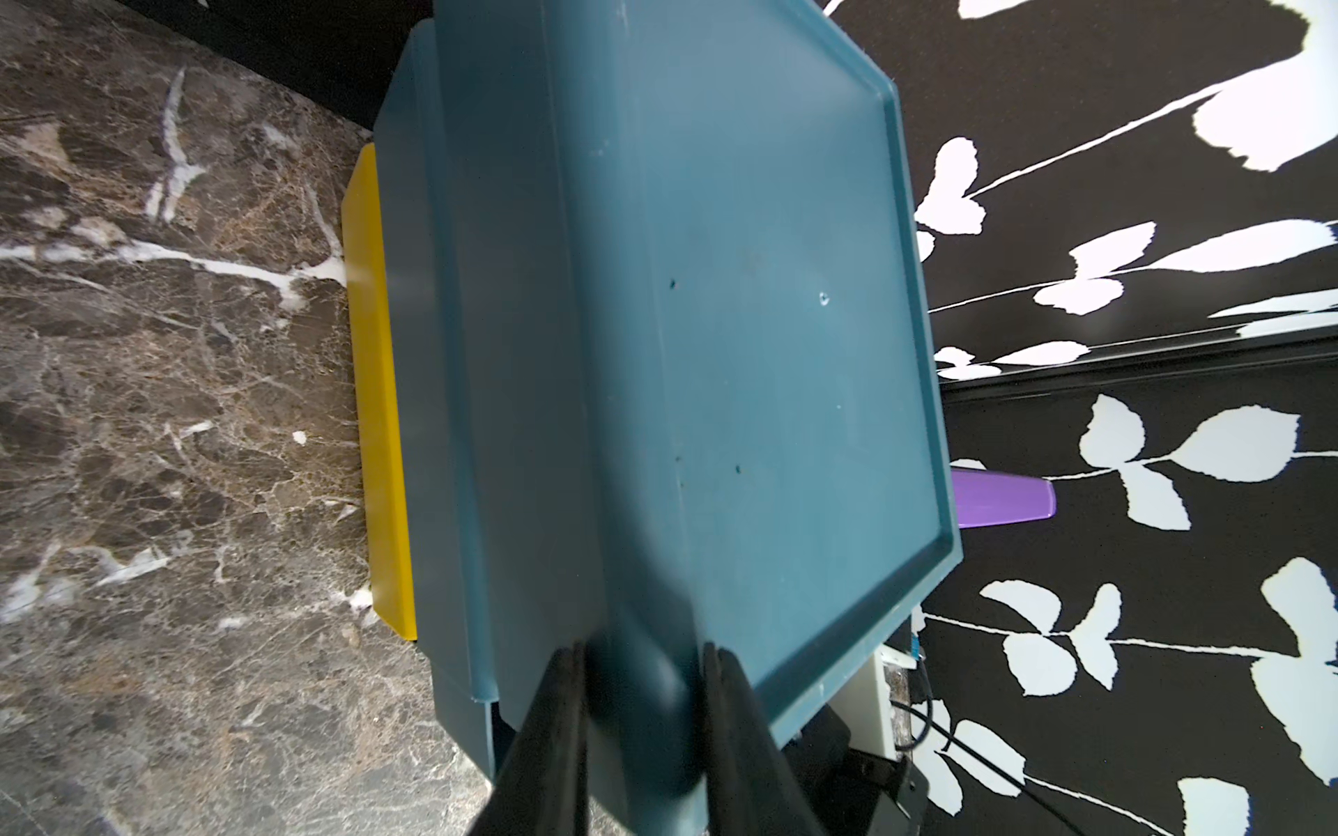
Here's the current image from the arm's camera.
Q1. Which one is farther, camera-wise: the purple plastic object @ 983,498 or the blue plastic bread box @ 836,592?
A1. the purple plastic object

